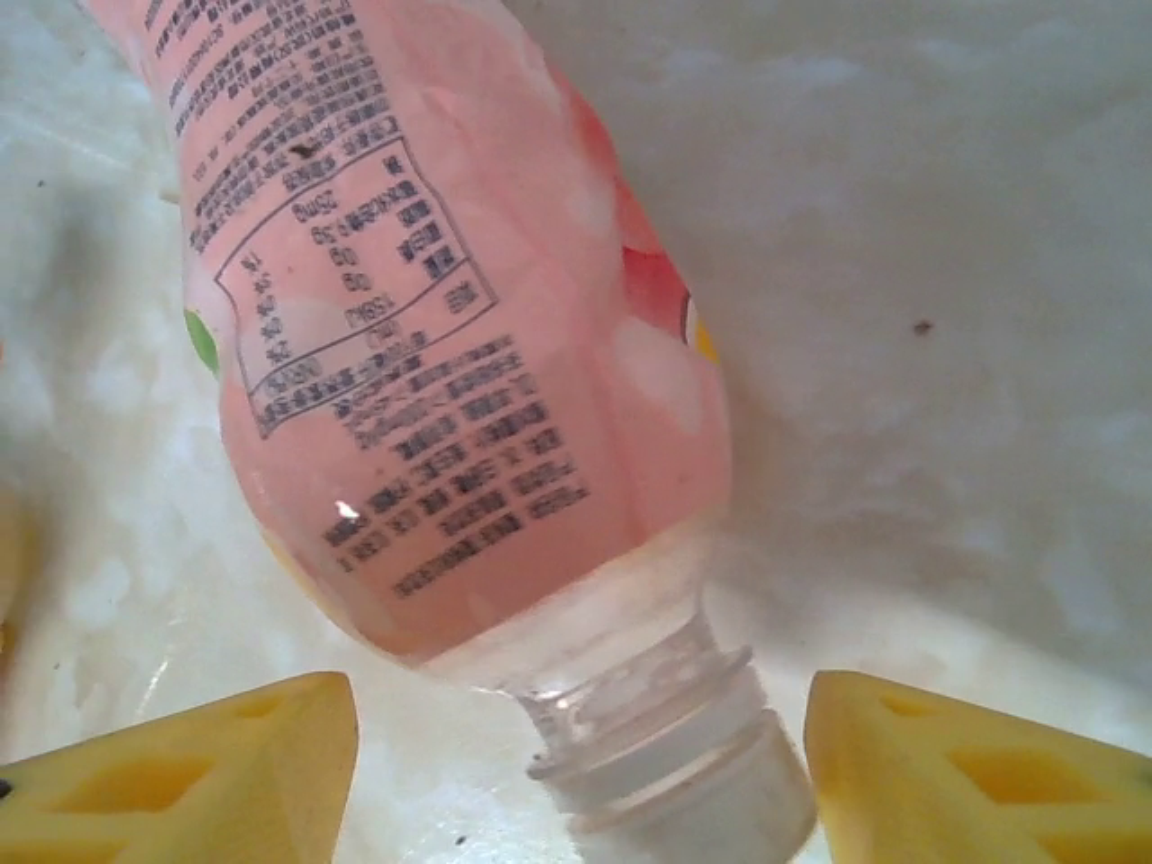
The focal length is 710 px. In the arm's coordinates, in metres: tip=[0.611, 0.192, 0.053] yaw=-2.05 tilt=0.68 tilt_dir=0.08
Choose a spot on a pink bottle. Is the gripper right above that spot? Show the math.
Pink bottle: at (467, 324)
Going straight down, the gripper lands at: (581, 707)
Gap right in the picture ≈ 0.000 m
Gap up in the picture ≈ 0.044 m
Picture right, in the arm's axes = (cos(yaw), sin(yaw)) = (cos(-2.05), sin(-2.05)) = (-0.461, -0.887)
Picture up, in the arm's axes = (-sin(yaw), cos(yaw)) = (0.887, -0.461)
Move = gap right × picture right + gap up × picture up = 0.000 × (-0.461, -0.887) + 0.044 × (0.887, -0.461) = (0.039, -0.020) m
Goal = tip + move = (0.611, 0.192) + (0.039, -0.020) = (0.650, 0.172) m
Distance to move = √(0.039² + (-0.020)²) = 0.044 m
Lined up (within 0.02 m)? 0.044 ≥ 0.02, so no
